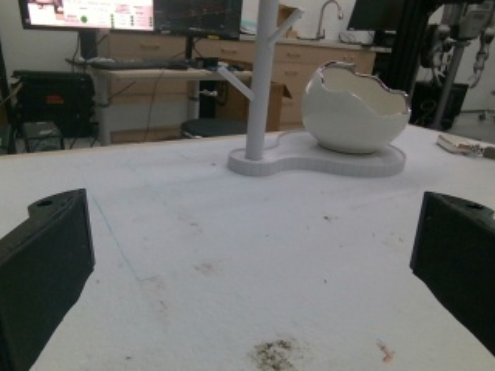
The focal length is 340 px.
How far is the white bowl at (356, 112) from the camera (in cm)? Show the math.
Physical size ≈ 12.4 cm
Opposite edges: (306, 89), (396, 137)
Size in the image = √((396 - 306)² + (137 - 89)²) = 102 px
Distance = focal length × physical size / size in the image = 340 × 12.4 / 102 = 41.3 cm
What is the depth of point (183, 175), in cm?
36.3
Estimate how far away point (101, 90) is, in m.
1.760
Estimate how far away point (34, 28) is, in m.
1.431
